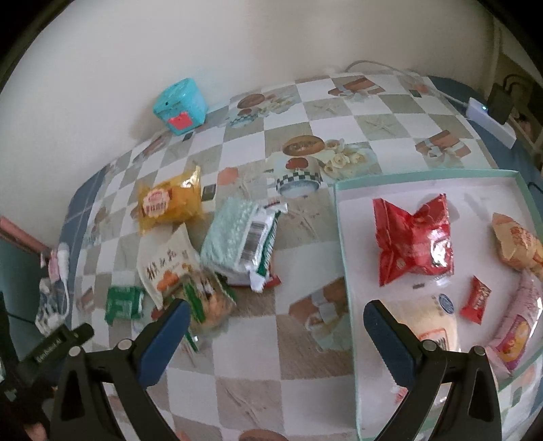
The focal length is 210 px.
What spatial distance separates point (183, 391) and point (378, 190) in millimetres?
296

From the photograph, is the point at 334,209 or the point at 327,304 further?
the point at 334,209

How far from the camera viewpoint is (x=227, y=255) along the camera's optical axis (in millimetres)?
157

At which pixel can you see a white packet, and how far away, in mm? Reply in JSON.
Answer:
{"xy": [166, 268], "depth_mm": 208}

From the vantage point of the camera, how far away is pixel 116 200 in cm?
33.5

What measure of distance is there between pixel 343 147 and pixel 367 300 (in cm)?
18.1

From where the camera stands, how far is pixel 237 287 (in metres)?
0.190

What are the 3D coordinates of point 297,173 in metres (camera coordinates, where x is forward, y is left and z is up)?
(0.233, -0.026, 0.076)

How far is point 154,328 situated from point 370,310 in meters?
0.102

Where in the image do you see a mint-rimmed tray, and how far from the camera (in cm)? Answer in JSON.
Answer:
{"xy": [342, 237], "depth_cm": 17.7}

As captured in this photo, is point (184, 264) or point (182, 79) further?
point (182, 79)

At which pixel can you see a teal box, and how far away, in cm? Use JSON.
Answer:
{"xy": [179, 105], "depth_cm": 28.0}

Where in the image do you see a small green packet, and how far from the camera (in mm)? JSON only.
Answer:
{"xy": [124, 302], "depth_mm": 200}

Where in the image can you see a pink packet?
(520, 326)

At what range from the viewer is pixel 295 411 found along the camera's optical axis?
5.45 inches

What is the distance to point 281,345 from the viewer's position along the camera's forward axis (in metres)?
0.168

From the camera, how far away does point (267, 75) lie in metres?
0.317

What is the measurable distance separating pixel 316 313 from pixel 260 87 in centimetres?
41.2

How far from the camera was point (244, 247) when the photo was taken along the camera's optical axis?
155 mm

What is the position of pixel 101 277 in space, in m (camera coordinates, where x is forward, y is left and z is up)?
(0.266, 0.303, -0.066)

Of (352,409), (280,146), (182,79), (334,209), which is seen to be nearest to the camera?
(352,409)

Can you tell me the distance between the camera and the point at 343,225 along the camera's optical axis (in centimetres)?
19.2

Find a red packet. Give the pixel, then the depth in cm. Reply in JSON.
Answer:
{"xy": [414, 244], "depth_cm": 12.9}
